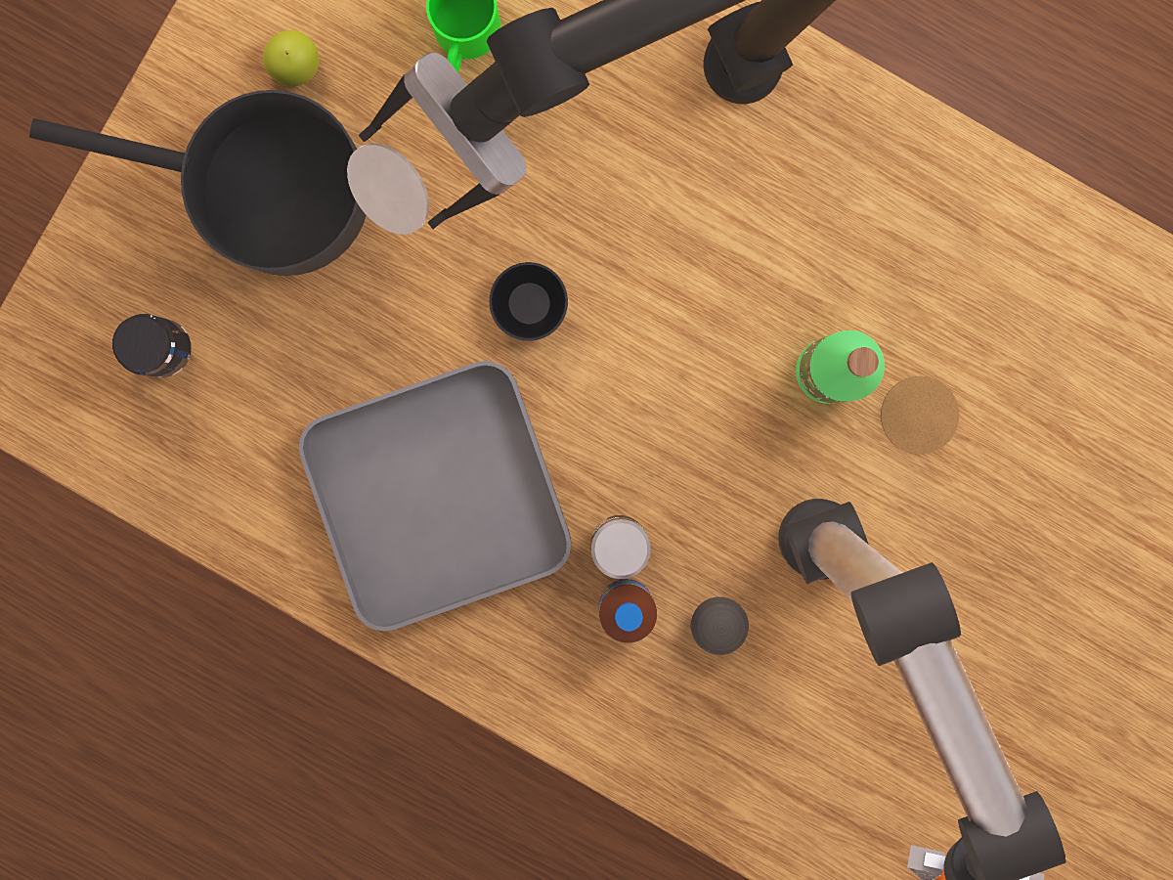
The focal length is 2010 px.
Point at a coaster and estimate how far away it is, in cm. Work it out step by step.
Pixel: (388, 189)
Edges: (358, 148), (417, 228)
Size in the image = √((417 − 358)² + (228 − 148)²) = 99 px
Physical size ≈ 10.1 cm
Depth = focal length × physical size / size in the image = 2010 × 10.1 / 99 = 205.1 cm
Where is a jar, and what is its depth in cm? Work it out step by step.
Pixel: (152, 345)
Edges: (143, 374), (159, 317)
Size in the image = √((159 − 143)² + (374 − 317)²) = 59 px
Physical size ≈ 6.6 cm
Depth = focal length × physical size / size in the image = 2010 × 6.6 / 59 = 224.8 cm
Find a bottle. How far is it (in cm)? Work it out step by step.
Pixel: (841, 368)
Edges: (833, 333), (846, 401)
Size in the image = √((846 − 833)² + (401 − 333)²) = 69 px
Physical size ≈ 7.3 cm
Depth = focal length × physical size / size in the image = 2010 × 7.3 / 69 = 212.7 cm
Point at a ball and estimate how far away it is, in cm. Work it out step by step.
Pixel: (719, 626)
Edges: (719, 596), (719, 654)
Size in the image = 654 − 596 = 58 px
Physical size ≈ 6.5 cm
Depth = focal length × physical size / size in the image = 2010 × 6.5 / 58 = 225.3 cm
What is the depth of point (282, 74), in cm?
229.3
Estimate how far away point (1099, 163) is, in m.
3.180
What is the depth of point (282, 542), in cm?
234.6
